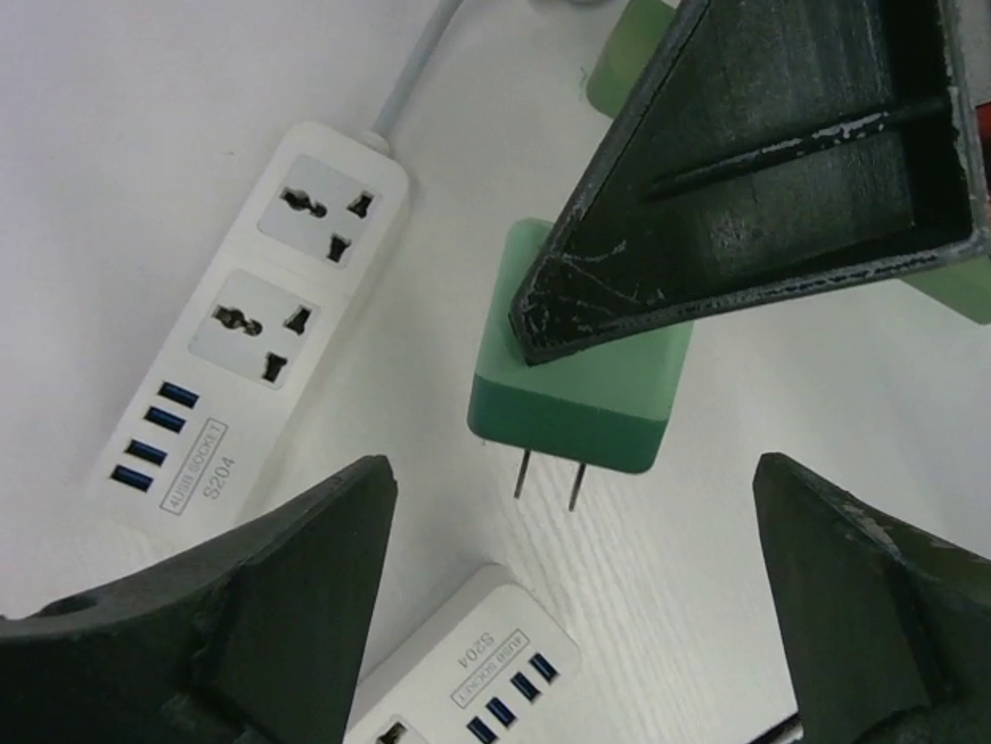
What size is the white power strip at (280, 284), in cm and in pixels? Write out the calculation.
True size ~ 15.6 cm
Edges: (156, 535), (353, 140)
Size in the image = sqrt((353 - 156)**2 + (535 - 140)**2) = 441 px
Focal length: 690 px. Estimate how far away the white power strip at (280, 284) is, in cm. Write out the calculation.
Distance = focal length * true size / size in the image = 690 * 15.6 / 441 = 24.4 cm
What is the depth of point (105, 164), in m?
0.262
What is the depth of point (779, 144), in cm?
11.1
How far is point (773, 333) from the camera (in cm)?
33.3
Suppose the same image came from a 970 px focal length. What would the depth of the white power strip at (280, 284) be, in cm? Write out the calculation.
Distance = focal length * true size / size in the image = 970 * 15.6 / 441 = 34.3 cm
